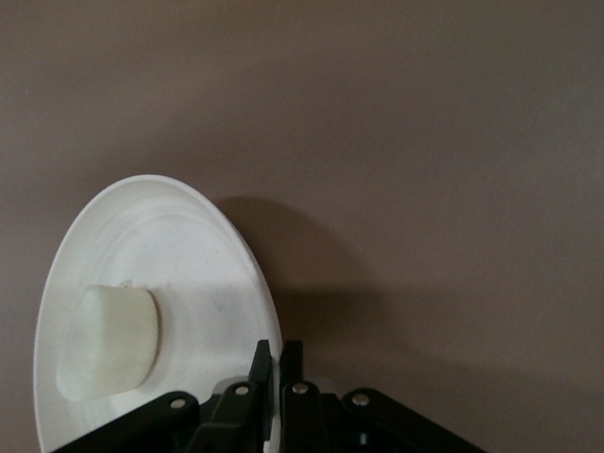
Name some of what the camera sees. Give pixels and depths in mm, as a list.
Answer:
- bun (109, 340): 195 mm

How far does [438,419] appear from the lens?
0.593 ft

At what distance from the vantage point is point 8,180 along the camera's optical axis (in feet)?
1.147

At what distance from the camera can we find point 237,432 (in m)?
0.090

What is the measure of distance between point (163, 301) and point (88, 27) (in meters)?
0.247

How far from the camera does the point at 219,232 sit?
0.200 meters

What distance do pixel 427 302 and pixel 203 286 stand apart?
0.403ft

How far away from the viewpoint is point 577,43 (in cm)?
16.2

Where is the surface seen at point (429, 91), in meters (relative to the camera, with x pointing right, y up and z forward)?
(0.065, 0.071, 0.188)

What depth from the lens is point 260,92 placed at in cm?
23.1

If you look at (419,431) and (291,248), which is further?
(291,248)

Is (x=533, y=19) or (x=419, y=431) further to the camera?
(x=533, y=19)

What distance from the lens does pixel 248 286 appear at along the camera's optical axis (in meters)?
0.193

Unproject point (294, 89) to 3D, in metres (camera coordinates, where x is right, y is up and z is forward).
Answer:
(-0.006, 0.084, 0.221)

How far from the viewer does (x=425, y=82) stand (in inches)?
7.46

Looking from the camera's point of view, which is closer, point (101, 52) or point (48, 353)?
point (48, 353)

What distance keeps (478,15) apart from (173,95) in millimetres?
199

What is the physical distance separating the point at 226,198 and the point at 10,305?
26.4cm
